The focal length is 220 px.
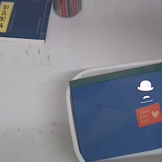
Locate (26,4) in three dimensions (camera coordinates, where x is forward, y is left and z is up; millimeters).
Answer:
(515, 130, 162)

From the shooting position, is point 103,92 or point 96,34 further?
point 96,34

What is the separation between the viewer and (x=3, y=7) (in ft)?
1.662

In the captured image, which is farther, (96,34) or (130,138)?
(96,34)

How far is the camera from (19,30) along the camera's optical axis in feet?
1.541

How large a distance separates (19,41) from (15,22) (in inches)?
1.91

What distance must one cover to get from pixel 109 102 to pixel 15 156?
16.6 centimetres

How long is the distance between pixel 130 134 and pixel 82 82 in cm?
9.8

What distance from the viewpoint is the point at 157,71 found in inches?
12.96

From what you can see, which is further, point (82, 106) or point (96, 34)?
point (96, 34)

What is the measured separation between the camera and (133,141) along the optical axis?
1.052 feet

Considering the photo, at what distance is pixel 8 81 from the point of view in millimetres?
406

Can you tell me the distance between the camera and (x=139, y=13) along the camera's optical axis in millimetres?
527

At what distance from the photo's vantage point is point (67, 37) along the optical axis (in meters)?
0.475

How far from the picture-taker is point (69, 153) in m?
0.334

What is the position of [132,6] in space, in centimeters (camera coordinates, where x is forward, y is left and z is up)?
(53.8, -11.0, 15.0)

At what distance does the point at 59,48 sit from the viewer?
0.459 m

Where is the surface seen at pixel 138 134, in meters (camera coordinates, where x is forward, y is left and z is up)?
(0.322, -0.081, -0.074)

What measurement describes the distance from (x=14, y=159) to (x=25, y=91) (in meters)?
0.123

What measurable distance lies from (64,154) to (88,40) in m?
0.235

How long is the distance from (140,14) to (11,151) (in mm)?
388
